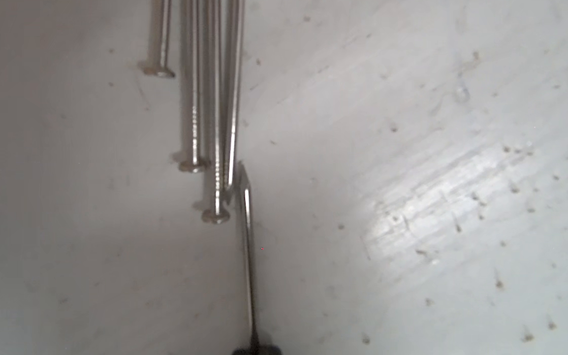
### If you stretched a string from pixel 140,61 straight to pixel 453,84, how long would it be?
Approx. 6.4 centimeters

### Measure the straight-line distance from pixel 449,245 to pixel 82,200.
Approx. 8.4 centimeters

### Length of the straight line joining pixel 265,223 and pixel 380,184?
Approx. 2.6 centimeters

